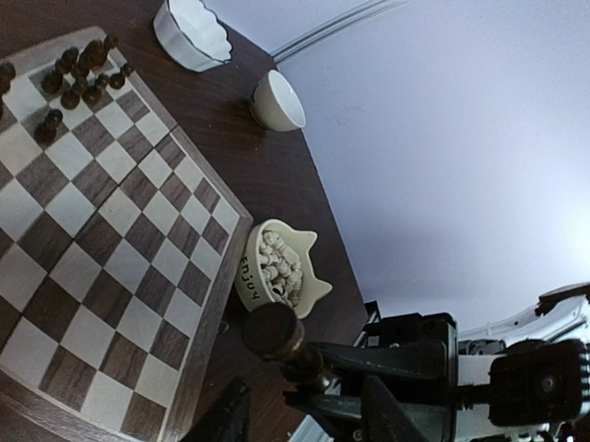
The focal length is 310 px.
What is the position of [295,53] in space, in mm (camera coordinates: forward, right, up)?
(772, -23, 492)

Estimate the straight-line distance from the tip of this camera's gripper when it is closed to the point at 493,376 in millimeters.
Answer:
92

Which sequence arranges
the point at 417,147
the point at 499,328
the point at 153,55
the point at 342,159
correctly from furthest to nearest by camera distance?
1. the point at 342,159
2. the point at 417,147
3. the point at 499,328
4. the point at 153,55

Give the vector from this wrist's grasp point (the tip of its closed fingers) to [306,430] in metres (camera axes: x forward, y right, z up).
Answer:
(0.252, 0.002, -0.207)

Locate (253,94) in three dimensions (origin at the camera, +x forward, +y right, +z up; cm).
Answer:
(48.6, -8.6, 22.9)

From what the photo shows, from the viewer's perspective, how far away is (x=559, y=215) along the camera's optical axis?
0.55 metres

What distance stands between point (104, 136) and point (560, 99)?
857mm

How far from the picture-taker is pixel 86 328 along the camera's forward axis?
15.4cm

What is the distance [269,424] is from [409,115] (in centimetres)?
68.2

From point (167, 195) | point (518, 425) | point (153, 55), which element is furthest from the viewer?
point (153, 55)

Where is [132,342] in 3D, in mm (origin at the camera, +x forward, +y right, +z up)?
(180, -117, -76)

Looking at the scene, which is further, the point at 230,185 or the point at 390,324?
the point at 230,185

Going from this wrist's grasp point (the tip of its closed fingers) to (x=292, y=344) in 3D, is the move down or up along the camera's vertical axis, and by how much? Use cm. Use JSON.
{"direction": "up", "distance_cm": 2.1}

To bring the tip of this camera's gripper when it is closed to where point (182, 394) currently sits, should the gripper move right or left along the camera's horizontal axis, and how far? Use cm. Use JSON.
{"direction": "left", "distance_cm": 9.2}

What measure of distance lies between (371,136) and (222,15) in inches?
17.69

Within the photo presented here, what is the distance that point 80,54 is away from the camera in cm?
17.6

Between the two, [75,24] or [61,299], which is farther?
[75,24]

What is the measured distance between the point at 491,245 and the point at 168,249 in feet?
2.20

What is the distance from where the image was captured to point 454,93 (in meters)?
0.63

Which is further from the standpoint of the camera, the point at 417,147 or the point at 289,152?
the point at 417,147

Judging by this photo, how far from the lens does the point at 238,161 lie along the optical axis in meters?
0.42

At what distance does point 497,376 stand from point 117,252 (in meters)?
0.24

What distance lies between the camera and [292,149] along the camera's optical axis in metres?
0.62

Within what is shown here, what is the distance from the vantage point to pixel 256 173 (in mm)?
459

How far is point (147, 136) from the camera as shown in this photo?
251 millimetres

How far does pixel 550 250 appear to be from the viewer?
0.57 metres

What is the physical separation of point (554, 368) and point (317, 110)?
774 millimetres
